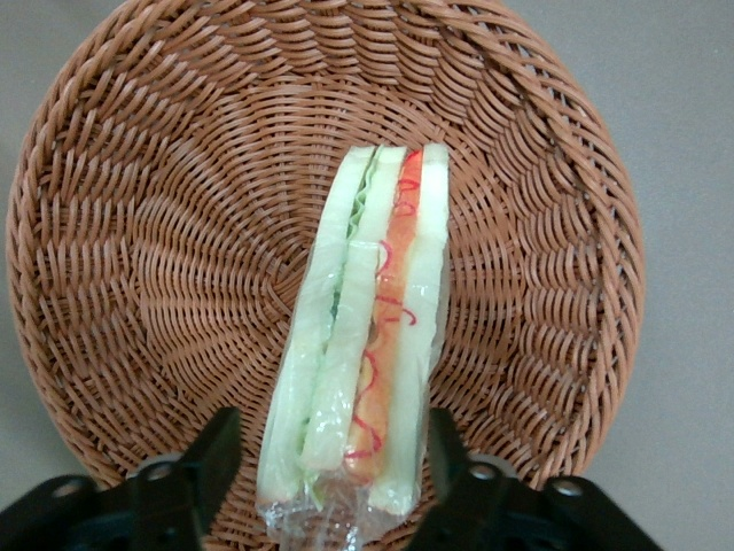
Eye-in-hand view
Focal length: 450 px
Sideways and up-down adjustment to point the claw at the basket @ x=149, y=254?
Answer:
11 cm left / 5 cm up.
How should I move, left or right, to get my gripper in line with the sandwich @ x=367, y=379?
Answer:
Right.
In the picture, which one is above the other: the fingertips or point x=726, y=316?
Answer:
Point x=726, y=316.
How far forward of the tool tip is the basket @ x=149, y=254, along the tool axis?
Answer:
Approx. 10 cm.
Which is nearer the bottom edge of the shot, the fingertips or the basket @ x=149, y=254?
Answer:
The fingertips.
